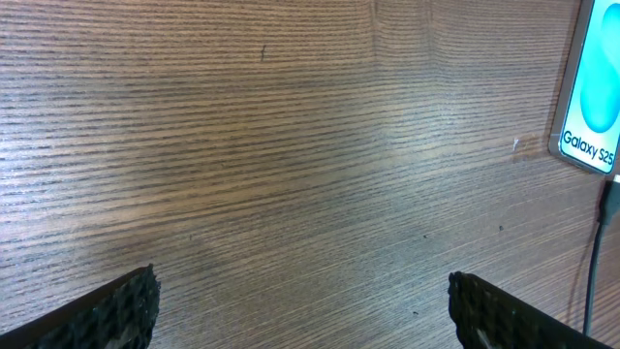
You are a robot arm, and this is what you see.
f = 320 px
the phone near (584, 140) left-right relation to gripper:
right
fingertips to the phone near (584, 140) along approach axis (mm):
140
